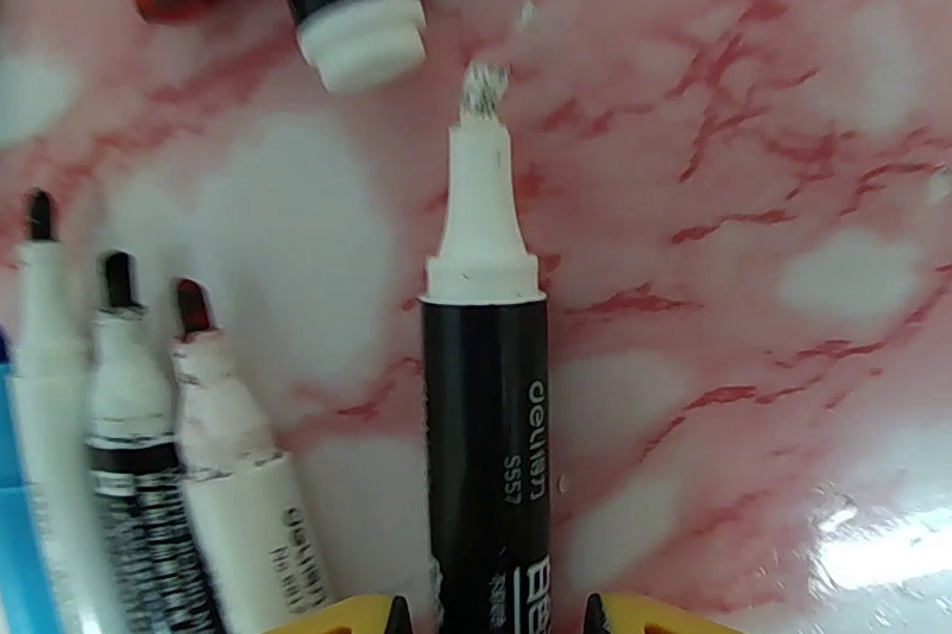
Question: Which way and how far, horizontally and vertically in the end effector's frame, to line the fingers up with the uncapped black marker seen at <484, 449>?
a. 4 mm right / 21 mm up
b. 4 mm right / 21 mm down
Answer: a

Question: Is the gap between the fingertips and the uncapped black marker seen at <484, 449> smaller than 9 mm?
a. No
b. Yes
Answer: a

